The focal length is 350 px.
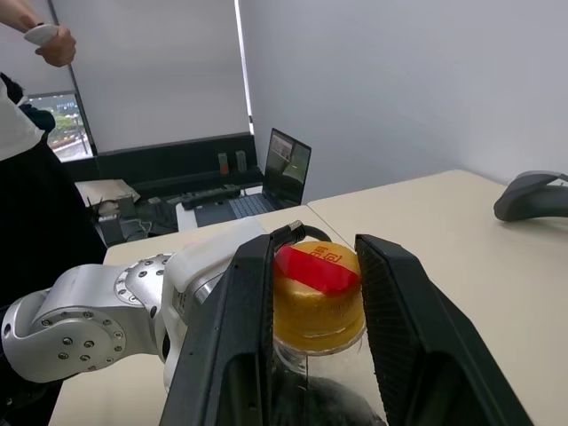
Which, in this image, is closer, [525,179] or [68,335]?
[68,335]

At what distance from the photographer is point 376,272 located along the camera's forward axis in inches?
3.14

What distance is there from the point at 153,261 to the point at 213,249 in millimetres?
116

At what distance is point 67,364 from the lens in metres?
0.219

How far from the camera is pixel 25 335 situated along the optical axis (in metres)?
0.208

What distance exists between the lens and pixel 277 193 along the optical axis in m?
0.961

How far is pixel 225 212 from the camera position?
95.6 centimetres

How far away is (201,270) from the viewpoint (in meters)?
0.138

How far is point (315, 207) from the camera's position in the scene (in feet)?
2.281

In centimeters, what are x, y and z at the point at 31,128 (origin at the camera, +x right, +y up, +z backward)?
(-60.1, 21.1, -81.9)

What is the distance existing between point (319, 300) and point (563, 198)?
0.583 metres

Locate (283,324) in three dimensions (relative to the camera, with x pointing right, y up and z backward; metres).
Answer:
(0.001, -0.030, -0.097)

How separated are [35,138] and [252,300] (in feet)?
3.199

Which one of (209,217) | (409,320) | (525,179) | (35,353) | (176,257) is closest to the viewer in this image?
(409,320)

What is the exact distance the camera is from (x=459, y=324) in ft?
0.209

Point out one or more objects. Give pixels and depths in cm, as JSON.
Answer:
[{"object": "open laptop", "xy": [282, 173], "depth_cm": 93.8}, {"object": "yellow-and-red cap", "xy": [315, 294], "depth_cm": 8.9}, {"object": "person", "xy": [31, 133], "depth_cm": 81.3}]

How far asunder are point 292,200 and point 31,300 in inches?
28.17

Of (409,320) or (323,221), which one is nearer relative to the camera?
(409,320)
